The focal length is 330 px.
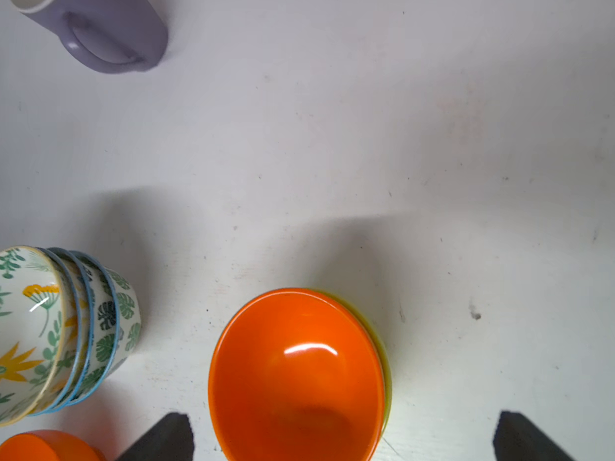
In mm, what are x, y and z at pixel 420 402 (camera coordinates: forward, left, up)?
(233, -84, -118)

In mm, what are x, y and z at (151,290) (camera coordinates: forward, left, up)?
(337, 148, -55)

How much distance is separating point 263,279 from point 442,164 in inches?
6.79

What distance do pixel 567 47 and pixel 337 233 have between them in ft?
0.692

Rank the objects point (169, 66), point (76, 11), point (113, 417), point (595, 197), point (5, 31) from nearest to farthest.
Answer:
1. point (595, 197)
2. point (76, 11)
3. point (113, 417)
4. point (169, 66)
5. point (5, 31)

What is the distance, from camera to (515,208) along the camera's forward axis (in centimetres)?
22.5

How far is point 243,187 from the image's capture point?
0.313 m

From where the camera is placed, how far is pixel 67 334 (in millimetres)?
250

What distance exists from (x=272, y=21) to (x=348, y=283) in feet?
0.789

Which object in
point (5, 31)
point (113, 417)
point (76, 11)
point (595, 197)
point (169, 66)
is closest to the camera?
point (595, 197)

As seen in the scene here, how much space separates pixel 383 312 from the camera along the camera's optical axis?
0.251 metres

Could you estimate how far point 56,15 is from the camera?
297 mm

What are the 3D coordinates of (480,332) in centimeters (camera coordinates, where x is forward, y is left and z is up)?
(22.3, -12.4, -6.8)

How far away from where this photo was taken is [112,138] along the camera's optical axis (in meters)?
0.383

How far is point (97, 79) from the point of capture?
40.6cm

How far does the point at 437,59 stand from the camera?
261 mm

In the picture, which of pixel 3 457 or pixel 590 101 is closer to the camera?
pixel 590 101

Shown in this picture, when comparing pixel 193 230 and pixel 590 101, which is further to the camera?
pixel 193 230

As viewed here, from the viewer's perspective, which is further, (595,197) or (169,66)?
(169,66)

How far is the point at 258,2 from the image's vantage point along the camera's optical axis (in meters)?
0.335

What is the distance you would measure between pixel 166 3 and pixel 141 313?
304mm

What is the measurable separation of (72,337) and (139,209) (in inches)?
5.37

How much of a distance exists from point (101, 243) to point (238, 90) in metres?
0.205
